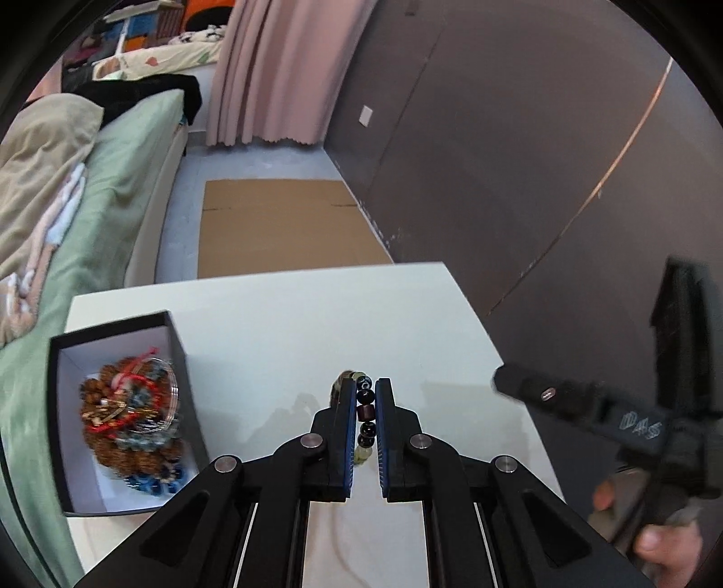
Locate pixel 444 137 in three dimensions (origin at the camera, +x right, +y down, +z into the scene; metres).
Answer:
(0.249, -0.543, 0.702)

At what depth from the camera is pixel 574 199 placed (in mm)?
420

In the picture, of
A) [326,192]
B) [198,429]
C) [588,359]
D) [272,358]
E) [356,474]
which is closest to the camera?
[198,429]

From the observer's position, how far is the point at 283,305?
0.799 ft

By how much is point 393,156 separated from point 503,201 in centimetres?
53.2

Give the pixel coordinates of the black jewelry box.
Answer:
[179,362]

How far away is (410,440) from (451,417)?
17.7cm

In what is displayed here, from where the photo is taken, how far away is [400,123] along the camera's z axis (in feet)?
2.83

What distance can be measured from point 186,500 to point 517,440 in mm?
284

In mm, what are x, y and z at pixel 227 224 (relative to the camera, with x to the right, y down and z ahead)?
(-496, -327, 891)

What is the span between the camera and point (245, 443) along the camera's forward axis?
0.547 ft

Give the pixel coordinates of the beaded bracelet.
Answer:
(366, 413)

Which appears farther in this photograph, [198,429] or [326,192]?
[326,192]

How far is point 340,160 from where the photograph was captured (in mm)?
1328

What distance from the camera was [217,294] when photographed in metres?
0.23

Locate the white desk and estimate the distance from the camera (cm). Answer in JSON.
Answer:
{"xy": [280, 325], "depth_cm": 23.1}

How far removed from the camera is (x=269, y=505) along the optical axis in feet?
0.16

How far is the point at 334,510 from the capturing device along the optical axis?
158 millimetres

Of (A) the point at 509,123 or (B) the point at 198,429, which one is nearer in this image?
(B) the point at 198,429

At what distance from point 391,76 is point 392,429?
1276 millimetres
